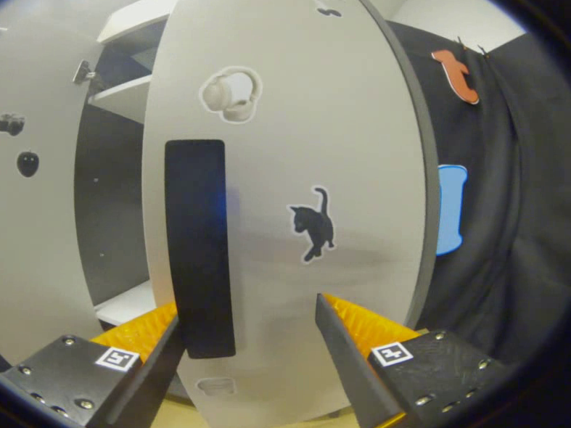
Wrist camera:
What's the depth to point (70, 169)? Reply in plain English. From where the picture was taken, point (70, 169) is about 23.3 cm away.
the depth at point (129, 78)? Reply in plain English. The camera is separated from point (129, 78) by 33.9 cm.
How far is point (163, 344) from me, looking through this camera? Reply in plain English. The z-distance from the camera to point (163, 344) is 8.2 cm.
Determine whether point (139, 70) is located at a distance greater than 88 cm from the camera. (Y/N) N.
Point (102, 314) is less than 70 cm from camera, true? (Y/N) Y.
